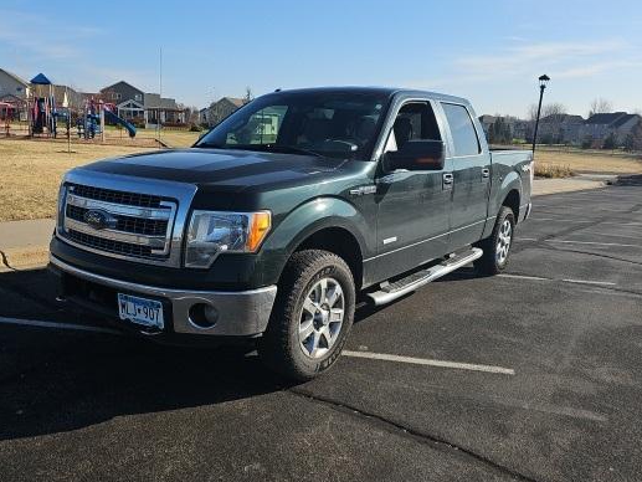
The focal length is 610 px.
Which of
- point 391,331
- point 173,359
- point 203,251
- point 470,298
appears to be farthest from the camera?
point 470,298

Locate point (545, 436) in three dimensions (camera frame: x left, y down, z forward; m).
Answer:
(-1.29, 1.13, 3.55)

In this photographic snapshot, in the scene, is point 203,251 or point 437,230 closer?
point 203,251

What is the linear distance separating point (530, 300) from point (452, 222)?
1519 mm

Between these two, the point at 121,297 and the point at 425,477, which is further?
the point at 121,297

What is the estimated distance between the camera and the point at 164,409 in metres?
3.62

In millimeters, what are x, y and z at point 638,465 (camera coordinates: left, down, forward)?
(-1682, 1188, 3282)

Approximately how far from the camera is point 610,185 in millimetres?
32319

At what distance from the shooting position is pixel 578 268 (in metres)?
8.64

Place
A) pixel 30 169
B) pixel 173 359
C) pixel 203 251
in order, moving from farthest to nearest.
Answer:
pixel 30 169 → pixel 173 359 → pixel 203 251

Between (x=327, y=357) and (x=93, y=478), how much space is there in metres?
1.77

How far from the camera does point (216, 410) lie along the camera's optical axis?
12.0 ft

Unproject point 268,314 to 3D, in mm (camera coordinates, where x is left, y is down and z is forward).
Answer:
(316, 447, 3669)

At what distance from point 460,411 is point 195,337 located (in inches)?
66.6

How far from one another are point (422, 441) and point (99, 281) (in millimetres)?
2157

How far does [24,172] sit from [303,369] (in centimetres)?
1385

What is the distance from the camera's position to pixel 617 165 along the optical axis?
5369 cm

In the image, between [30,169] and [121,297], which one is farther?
[30,169]

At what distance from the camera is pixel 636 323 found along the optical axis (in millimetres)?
6004

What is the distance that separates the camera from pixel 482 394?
409 centimetres

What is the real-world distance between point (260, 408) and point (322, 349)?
66 centimetres

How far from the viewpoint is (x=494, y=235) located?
7.35 meters

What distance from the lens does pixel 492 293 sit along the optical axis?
6834 mm
